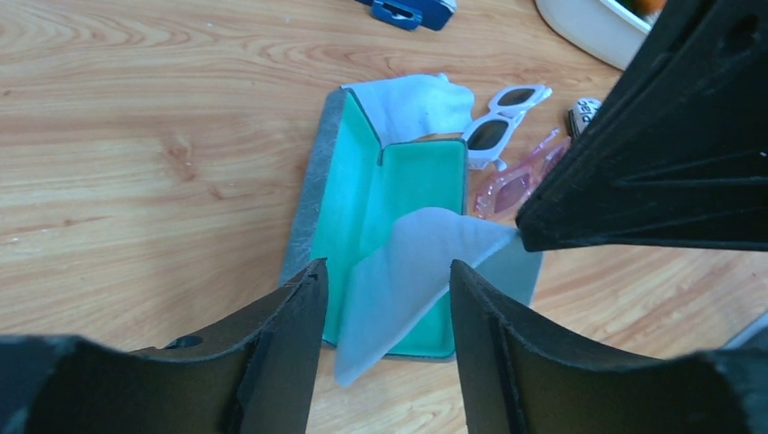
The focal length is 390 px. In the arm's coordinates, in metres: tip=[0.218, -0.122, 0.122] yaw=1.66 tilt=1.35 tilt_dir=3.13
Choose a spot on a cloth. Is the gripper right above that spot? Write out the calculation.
Cloth: at (398, 285)
Where the gripper would land: (306, 320)
Gap right in the picture ≈ 0.024 m
Gap up in the picture ≈ 0.006 m
Picture right, in the arm's axes = (cos(yaw), sin(yaw)) = (cos(1.66), sin(1.66)) = (-0.089, 0.996)
Picture up, in the arm's axes = (-sin(yaw), cos(yaw)) = (-0.996, -0.089)
Move = gap right × picture right + gap up × picture up = 0.024 × (-0.089, 0.996) + 0.006 × (-0.996, -0.089) = (-0.008, 0.023) m
New position = tip + move = (0.218, -0.122) + (-0.008, 0.023) = (0.210, -0.099) m
Distance to move = √((-0.008)² + 0.023²) = 0.024 m
Lined up (within 0.02 m)? 0.024 ≥ 0.02, so no
